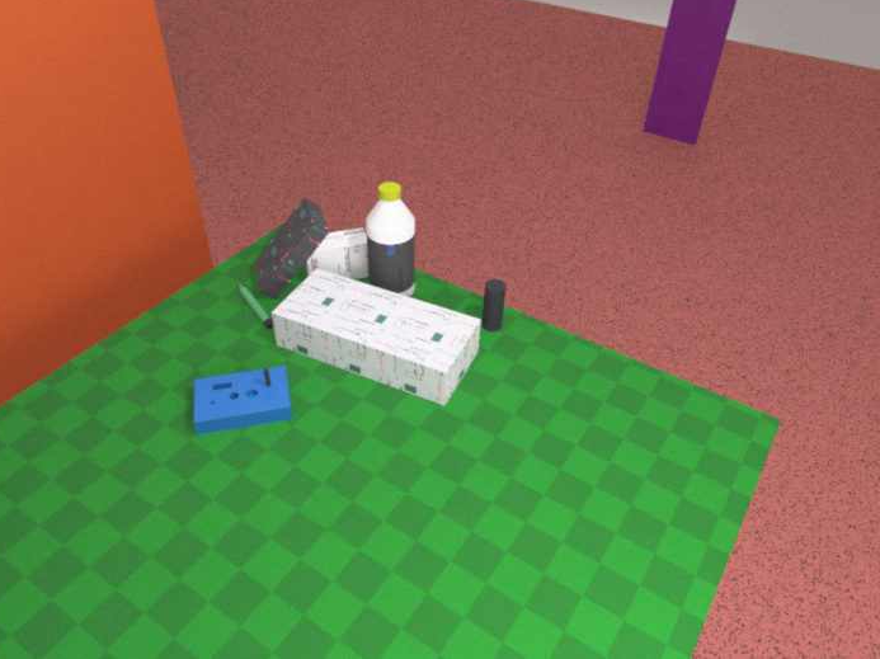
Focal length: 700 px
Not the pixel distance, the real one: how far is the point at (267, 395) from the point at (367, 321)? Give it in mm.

157 millimeters

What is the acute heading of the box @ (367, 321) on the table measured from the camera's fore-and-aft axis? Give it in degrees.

67 deg

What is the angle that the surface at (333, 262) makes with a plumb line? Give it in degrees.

0 deg

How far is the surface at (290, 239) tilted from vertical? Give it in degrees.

41 deg

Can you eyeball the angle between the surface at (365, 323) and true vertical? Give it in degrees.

90 deg

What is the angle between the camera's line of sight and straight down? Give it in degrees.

49 deg

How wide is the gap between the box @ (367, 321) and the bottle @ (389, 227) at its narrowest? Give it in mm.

40 millimeters

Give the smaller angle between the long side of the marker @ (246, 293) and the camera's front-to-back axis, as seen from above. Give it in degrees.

36 deg

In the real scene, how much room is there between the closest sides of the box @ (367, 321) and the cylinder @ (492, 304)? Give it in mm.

46 millimeters

